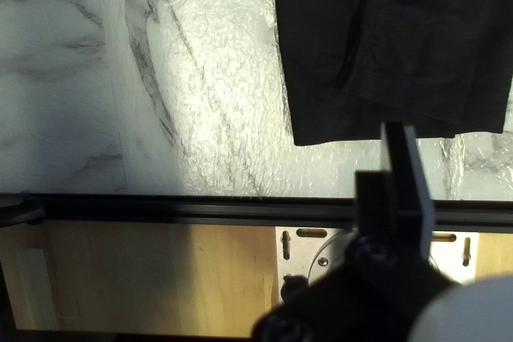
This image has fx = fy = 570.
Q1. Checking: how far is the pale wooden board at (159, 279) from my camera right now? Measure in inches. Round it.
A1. The depth is 23 in.

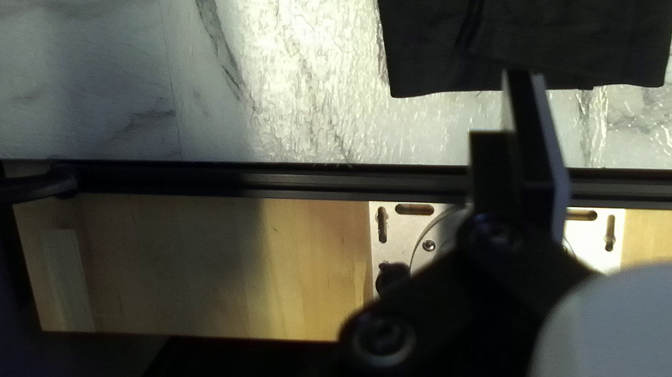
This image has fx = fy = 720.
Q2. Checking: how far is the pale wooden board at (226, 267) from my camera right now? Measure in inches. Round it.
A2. The depth is 23 in.

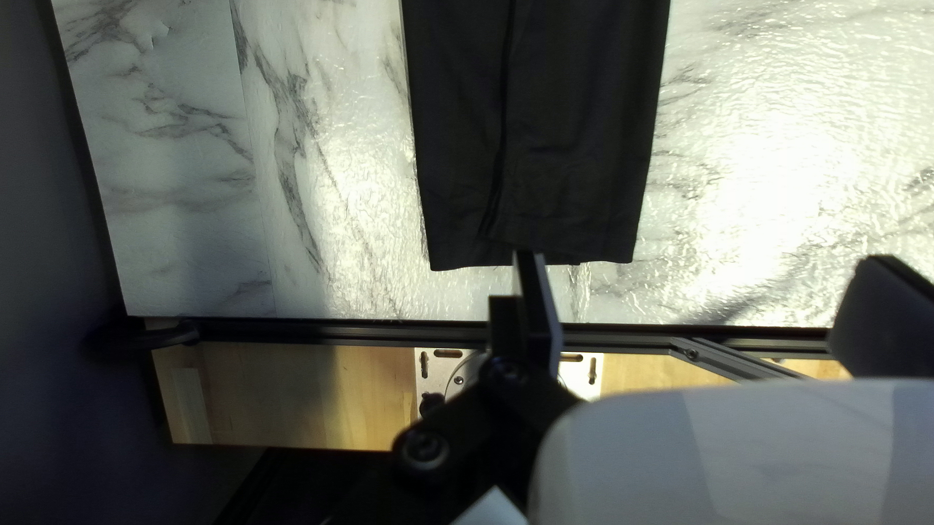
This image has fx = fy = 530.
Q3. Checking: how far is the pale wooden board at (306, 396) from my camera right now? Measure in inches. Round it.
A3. The depth is 23 in.

